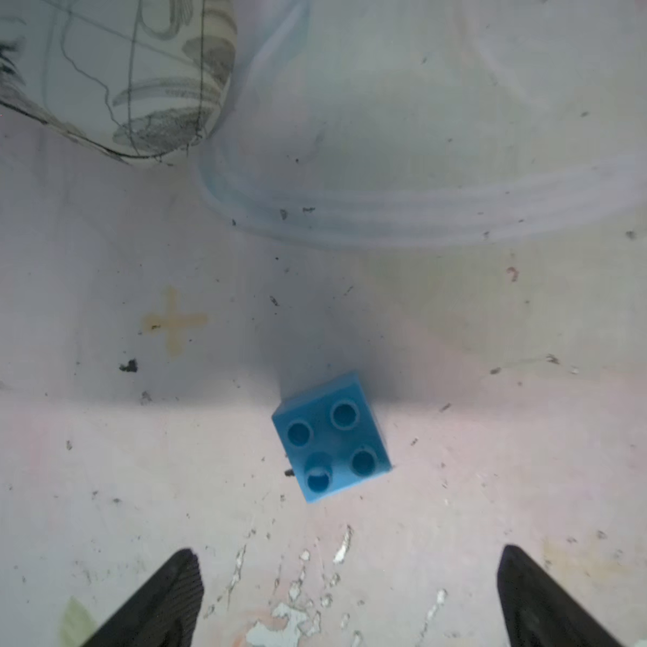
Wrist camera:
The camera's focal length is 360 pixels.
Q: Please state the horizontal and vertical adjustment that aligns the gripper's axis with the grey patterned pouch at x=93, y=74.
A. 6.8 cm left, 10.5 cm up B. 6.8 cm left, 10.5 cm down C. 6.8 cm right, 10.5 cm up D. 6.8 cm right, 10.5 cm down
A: A.
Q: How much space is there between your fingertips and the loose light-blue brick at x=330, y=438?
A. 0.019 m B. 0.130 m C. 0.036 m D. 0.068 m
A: C.
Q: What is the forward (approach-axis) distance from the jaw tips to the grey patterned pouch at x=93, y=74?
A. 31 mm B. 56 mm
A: B.
